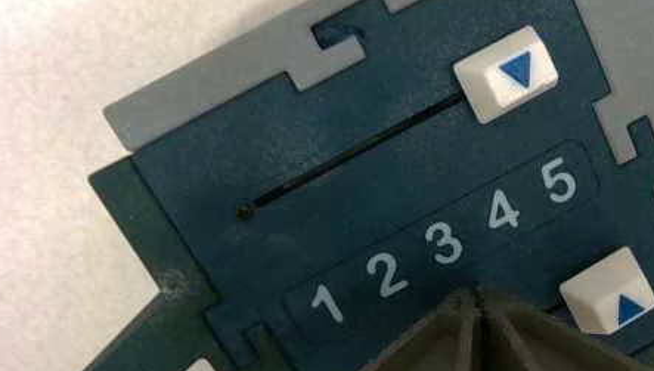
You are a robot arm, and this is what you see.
1. depth from camera for the number strip at (x=446, y=244)
No need to be exact. Tell me briefly.
The number strip at (x=446, y=244) appears at a camera distance of 15 cm.
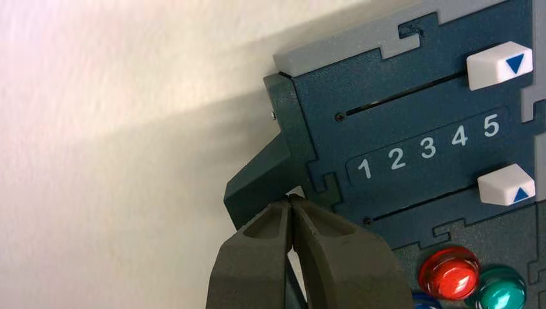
2. depth from camera for the handle at (x=257, y=183)
No need to be exact. Tell me briefly.
The handle at (x=257, y=183) appears at a camera distance of 13 cm.
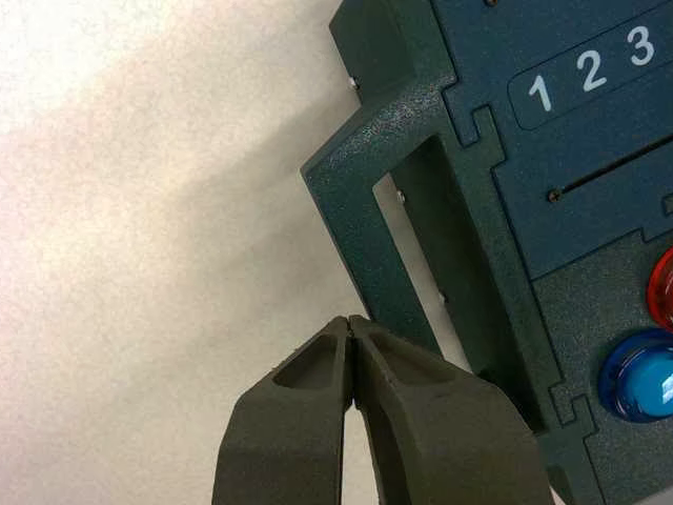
3. depth from camera for the blue button at (x=650, y=375)
No need to be exact. Tell me briefly.
The blue button at (x=650, y=375) appears at a camera distance of 15 cm.
